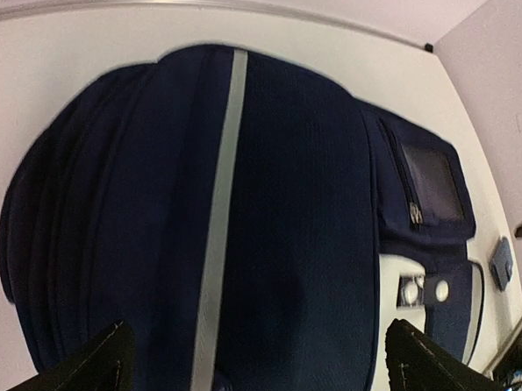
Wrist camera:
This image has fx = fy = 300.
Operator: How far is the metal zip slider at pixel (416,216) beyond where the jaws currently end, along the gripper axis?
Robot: about 5.0 in
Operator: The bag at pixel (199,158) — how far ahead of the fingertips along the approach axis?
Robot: about 2.8 in
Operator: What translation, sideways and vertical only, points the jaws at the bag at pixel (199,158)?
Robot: left: 1.2 in, then up: 1.5 in
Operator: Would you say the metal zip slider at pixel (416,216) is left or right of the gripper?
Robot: right
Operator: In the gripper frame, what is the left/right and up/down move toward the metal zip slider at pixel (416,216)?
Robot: right: 4.8 in, then down: 1.1 in
